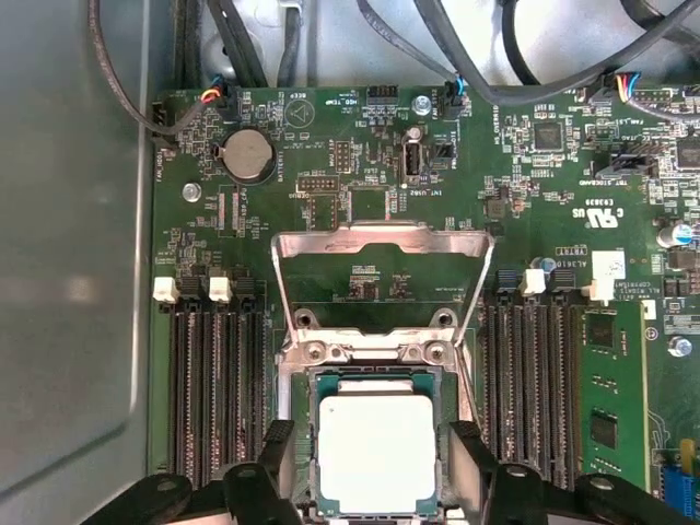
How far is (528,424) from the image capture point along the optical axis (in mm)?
167

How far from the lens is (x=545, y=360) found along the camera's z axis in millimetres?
167

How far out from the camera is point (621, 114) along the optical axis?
0.580ft

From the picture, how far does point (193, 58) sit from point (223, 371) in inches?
5.51

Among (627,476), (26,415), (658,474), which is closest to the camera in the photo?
(26,415)

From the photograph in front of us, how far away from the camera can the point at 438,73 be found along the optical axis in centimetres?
19.1

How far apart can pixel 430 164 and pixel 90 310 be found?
13.4 cm

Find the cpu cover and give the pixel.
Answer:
[377,232]

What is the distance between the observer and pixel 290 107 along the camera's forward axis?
18.0 centimetres

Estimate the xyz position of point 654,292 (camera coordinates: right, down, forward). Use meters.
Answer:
(0.123, 0.010, 0.172)

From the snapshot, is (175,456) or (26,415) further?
(175,456)

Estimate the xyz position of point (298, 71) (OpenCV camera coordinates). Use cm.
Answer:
(-2.2, -8.9, 19.6)

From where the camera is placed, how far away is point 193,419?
170 mm

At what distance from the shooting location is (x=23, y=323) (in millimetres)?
112

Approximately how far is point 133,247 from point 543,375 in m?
0.166

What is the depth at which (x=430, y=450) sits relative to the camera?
0.525 ft

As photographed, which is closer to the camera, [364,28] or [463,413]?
[463,413]

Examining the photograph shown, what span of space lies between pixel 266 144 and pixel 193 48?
68mm

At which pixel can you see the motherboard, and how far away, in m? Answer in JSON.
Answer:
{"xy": [361, 165], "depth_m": 0.177}
